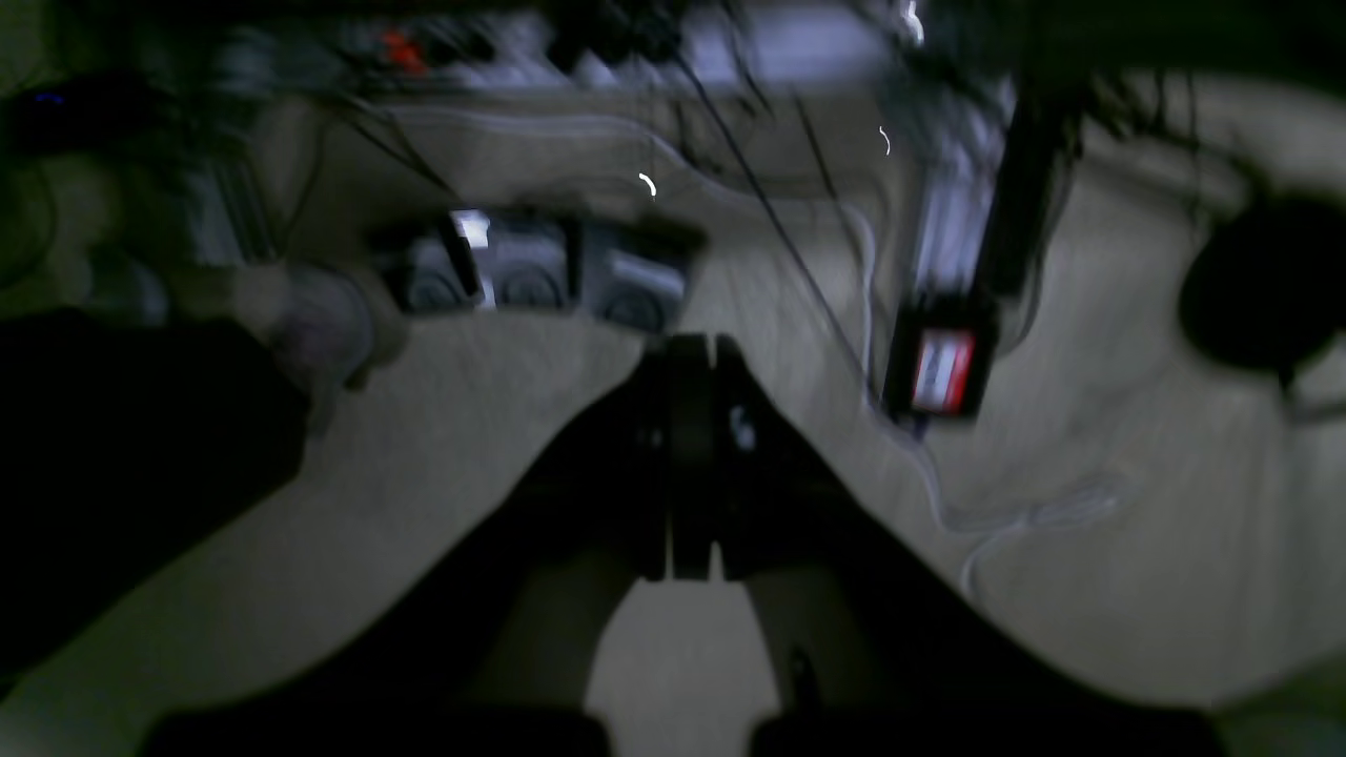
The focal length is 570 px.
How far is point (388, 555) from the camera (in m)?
0.90
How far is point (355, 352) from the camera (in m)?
0.75
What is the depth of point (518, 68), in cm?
51.7
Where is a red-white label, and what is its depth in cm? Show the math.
Position in the image: (946, 345)
Endpoints: (936, 412), (950, 330)
Size in pixels = √((950 - 936)² + (412 - 330)²) = 83 px
Real size ≈ 9.2 cm
Depth = focal length × real size / size in pixels = 570 × 9.2 / 83 = 63.2 cm
